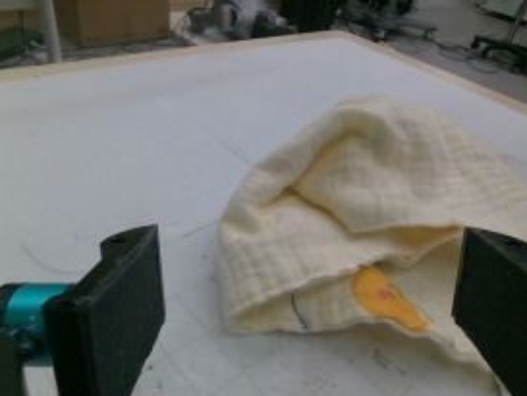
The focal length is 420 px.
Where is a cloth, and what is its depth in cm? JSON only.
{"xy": [348, 213], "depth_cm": 20.2}
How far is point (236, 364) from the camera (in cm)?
17.1
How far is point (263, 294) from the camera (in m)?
0.169
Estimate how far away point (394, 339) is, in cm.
19.2
